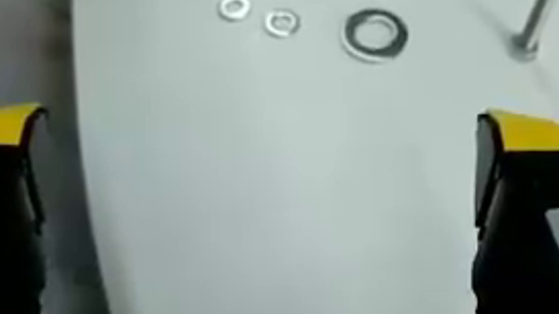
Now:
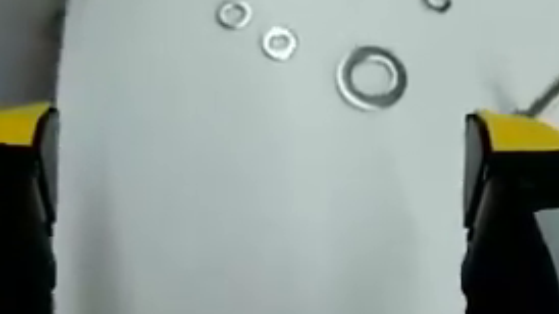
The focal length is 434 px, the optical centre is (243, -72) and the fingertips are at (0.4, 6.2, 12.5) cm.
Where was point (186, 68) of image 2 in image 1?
[197, 60]
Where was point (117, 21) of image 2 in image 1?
[122, 34]
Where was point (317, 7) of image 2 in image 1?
out of view
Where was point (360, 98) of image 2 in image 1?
[366, 52]
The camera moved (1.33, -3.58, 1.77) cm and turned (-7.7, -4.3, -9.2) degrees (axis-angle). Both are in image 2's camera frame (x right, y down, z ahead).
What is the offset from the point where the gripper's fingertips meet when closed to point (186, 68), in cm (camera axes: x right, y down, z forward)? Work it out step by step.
Same point in image 1: (197, 60)
Lens distortion: small
With the camera's turn undone = (197, 60) rotated by (7.7, 4.3, 9.2) degrees = (215, -8)
Shift in y = -8 − 68 = -76 px
Pixels from centre = -8 − (-72) = 64 px
Depth = (focal length × move down − pixels from centre × move ahead) / shift = (434 × (-3.58) − 64 × 1.77) / (-76) = (-1553.72 − 113.28) / (-76) = -1667 / (-76) = 21.9 cm
Right of the camera ≈ -3.0 cm
Down from the camera ≈ 7.3 cm
From the fingertips = (right, down, depth) − fingertips = (-3.0, 7.3, 21.9) − (0.4, 6.2, 12.5) = (-3.4, 1.1, 9.4) cm
Between the fingers? no
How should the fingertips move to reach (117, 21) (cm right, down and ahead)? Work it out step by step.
Same point in image 1: (122, 34)
Lens distortion: small
With the camera's turn undone = (122, 34) rotated by (7.7, 4.3, 9.2) degrees = (148, -45)
Shift in y = -45 − 21 = -66 px
Pixels from centre = -45 − (-72) = 27 px
Depth = (focal length × move down − pixels from centre × move ahead) / shift = (434 × (-3.58) − 27 × 1.77) / (-66) = (-1553.72 − 47.79) / (-66) = -1601.51 / (-66) = 24.3 cm
Right of the camera ≈ -7.3 cm
Down from the camera ≈ 5.4 cm
From the fingertips = (right, down, depth) − fingertips = (-7.3, 5.4, 24.3) − (0.4, 6.2, 12.5) = (-7.7, -0.8, 11.8) cm
Between the fingers? no
